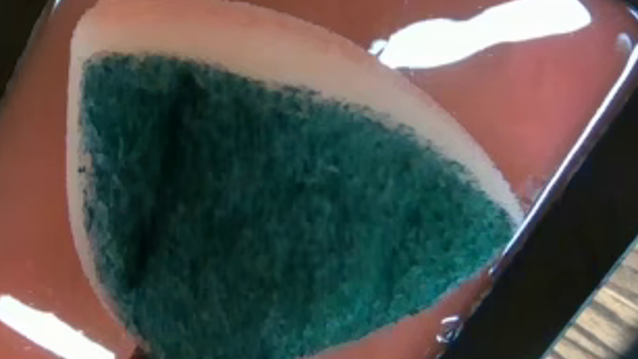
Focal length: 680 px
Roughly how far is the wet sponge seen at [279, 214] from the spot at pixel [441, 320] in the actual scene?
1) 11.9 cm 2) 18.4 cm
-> 2
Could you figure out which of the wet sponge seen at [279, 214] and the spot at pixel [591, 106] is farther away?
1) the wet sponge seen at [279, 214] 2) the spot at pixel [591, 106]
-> 2
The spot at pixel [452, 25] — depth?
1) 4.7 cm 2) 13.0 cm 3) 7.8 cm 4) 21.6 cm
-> 4
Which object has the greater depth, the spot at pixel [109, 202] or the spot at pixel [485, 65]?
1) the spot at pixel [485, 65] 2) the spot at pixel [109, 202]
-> 1
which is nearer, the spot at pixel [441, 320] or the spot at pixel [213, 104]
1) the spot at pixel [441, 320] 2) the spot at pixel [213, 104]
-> 2
